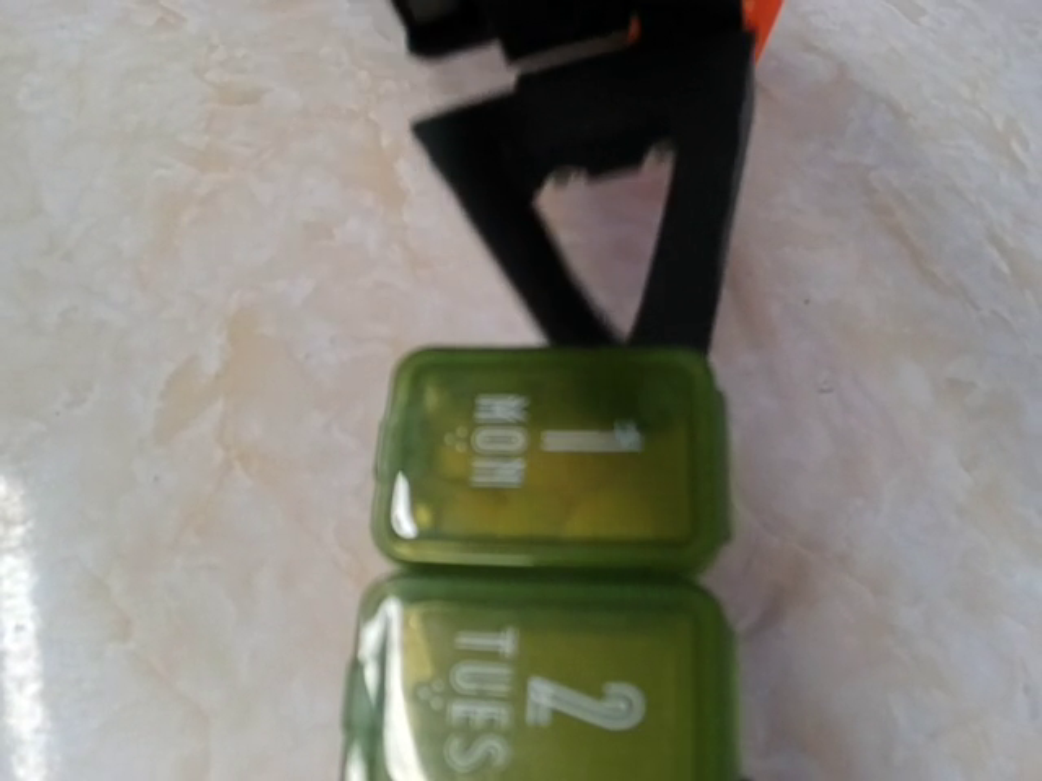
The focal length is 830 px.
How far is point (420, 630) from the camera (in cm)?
8.6
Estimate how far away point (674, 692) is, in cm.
8.1
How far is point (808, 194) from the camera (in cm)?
30.9
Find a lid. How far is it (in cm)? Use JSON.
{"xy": [505, 679], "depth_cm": 8.3}
